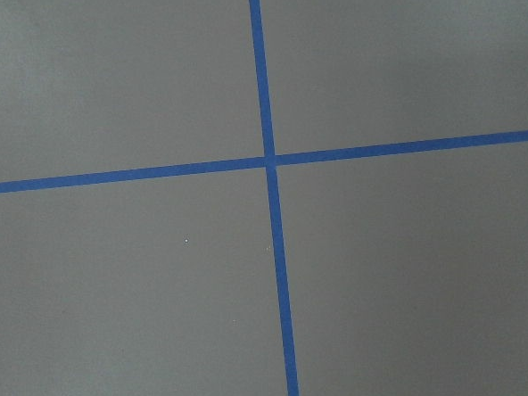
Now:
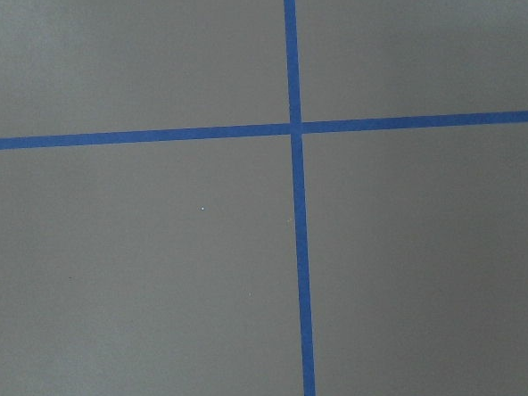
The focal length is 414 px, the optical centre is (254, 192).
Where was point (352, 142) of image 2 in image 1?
[324, 171]
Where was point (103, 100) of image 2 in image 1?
[90, 143]
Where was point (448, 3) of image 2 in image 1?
[405, 38]
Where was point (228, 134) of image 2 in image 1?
[207, 169]
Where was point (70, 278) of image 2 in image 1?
[63, 313]
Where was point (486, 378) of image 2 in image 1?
[464, 392]
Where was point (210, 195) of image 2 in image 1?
[192, 228]
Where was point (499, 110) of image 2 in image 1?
[460, 135]
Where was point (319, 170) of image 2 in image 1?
[294, 200]
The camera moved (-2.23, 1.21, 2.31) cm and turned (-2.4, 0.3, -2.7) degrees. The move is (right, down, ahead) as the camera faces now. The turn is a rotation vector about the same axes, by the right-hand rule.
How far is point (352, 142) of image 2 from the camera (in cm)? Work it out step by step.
In image 1: (324, 171)
Lens distortion: small
Without the rotation = (324, 171) rotated by (2.4, -0.3, 2.7) degrees = (323, 157)
Disparity in x = 323 - 352 = -29 px
Pixels from centre = 323 - 254 = 69 px
Depth = (focal length * move right - pixels from centre * move ahead) / disparity = (414 * (-2.23) - 69 * 2.31) / (-29) = (-923.22 - 159.39) / (-29) = -1082.61 / (-29) = 37.3 cm
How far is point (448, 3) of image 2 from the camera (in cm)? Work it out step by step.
In image 1: (405, 38)
Lens distortion: small
Without the rotation = (405, 38) rotated by (2.4, -0.3, 2.7) degrees = (413, 26)
Disparity in x = 413 - 448 = -35 px
Pixels from centre = 413 - 254 = 159 px
Depth = (focal length * move right - pixels from centre * move ahead) / disparity = (414 * (-2.23) - 159 * 2.31) / (-35) = (-923.22 - 367.29) / (-35) = -1290.51 / (-35) = 36.9 cm
